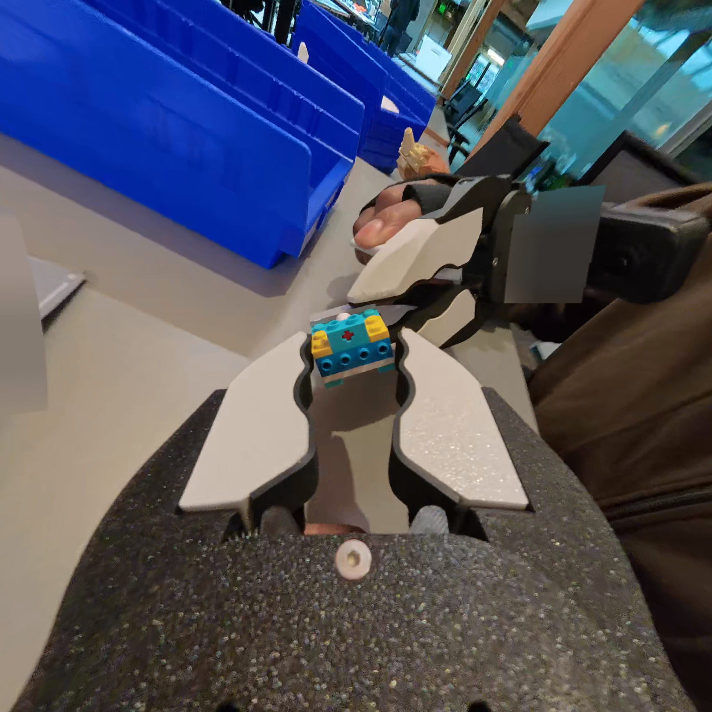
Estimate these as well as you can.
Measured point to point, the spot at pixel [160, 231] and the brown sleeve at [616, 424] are 40.0cm apart.
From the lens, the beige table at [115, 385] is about 15.0cm away.
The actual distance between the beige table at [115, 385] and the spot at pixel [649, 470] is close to 35.9cm.
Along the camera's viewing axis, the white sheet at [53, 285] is 16.0cm out.
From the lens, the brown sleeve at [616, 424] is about 25.5cm away.
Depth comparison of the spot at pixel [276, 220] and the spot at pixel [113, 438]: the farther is the spot at pixel [276, 220].
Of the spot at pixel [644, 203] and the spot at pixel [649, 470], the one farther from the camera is the spot at pixel [644, 203].
